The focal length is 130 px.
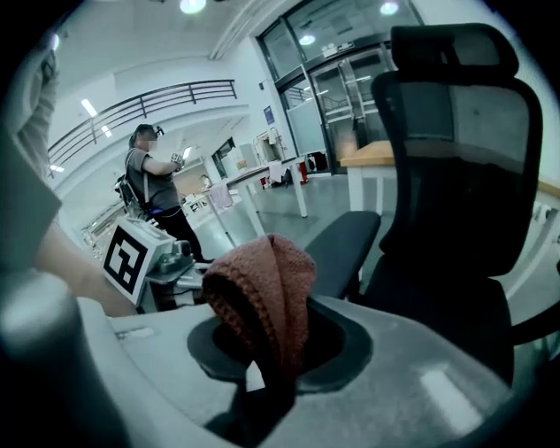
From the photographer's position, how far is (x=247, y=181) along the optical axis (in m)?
0.996

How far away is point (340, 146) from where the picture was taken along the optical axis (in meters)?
2.486

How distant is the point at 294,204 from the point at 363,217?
1.965 m

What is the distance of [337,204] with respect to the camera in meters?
1.682

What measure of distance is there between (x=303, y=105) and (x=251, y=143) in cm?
188.2

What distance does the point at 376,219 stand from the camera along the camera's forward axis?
0.700ft

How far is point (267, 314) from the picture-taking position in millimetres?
66

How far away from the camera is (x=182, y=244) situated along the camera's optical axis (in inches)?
6.24

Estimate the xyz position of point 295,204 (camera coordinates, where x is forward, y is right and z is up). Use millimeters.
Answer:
(2131, 254, 319)

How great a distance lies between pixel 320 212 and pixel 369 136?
6.274 ft

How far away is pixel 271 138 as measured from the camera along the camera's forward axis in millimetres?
2874

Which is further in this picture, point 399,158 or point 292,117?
point 292,117

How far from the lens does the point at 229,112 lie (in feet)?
9.142

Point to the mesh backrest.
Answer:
[459,158]

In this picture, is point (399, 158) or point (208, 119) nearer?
point (399, 158)

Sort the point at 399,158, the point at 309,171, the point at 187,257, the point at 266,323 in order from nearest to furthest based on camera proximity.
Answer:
the point at 266,323 → the point at 187,257 → the point at 399,158 → the point at 309,171

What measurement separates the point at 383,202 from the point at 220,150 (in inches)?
233.35

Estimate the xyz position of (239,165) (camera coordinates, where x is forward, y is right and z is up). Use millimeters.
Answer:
(1765, -568, 823)
